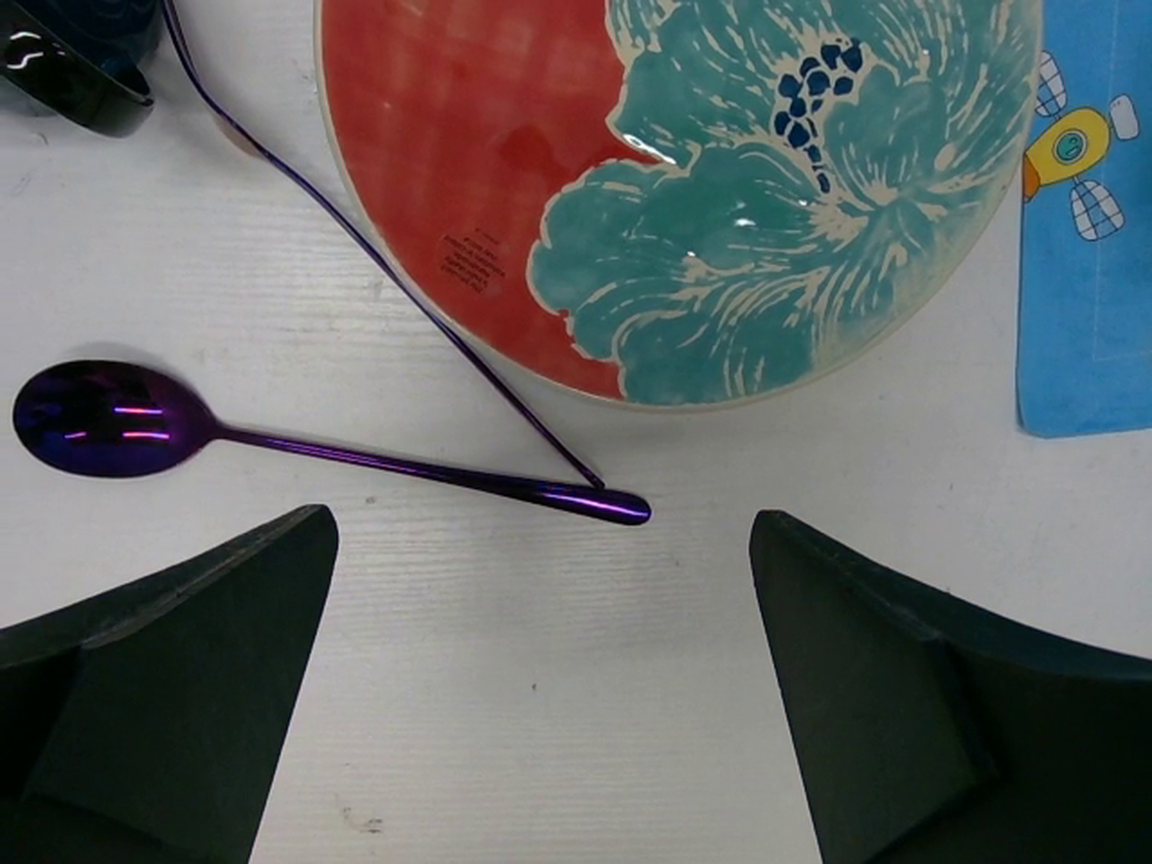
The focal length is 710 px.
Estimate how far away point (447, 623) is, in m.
0.26
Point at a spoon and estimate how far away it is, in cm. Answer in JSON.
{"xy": [94, 418], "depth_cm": 21.7}
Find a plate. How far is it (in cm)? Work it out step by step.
Position in the image: (677, 202)
Opposite edges: (360, 203), (998, 203)
Apparent size = 998 - 360 = 638 px
Physical size ≈ 19.4 cm
Depth = focal length * physical size / apparent size = 710 * 19.4 / 638 = 21.6 cm
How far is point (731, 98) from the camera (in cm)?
22.2
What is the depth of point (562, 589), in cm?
25.7
